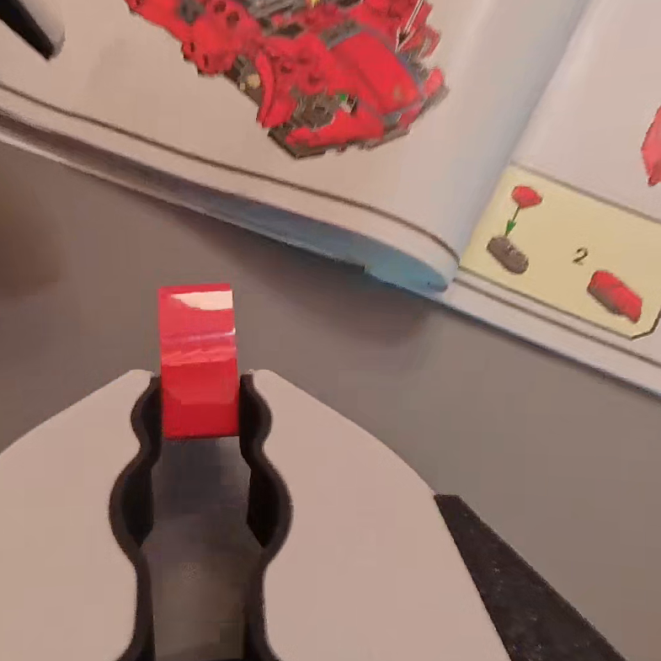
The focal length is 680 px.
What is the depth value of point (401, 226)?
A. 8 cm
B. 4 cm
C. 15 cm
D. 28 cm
C.
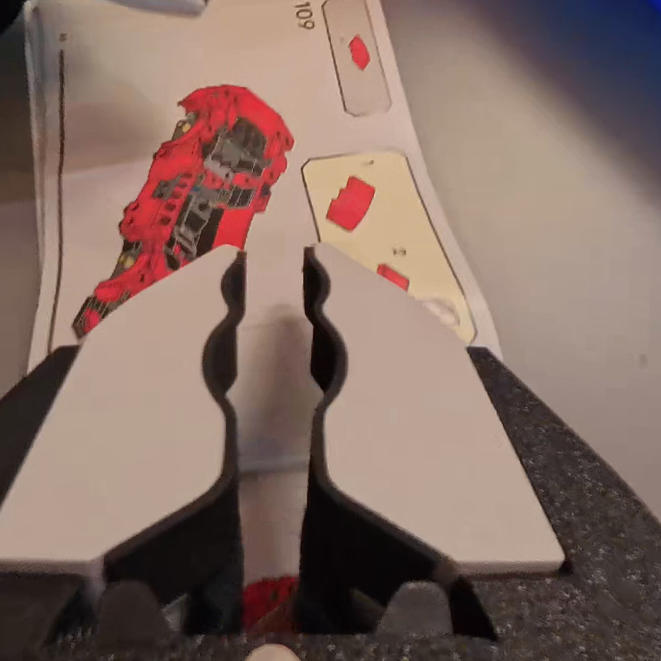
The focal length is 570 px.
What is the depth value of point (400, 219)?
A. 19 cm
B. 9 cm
A.
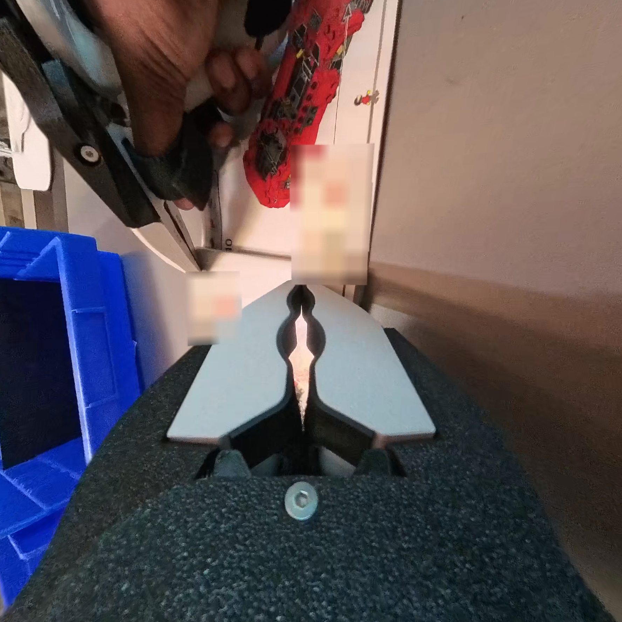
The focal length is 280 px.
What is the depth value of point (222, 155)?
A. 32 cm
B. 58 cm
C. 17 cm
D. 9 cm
C.
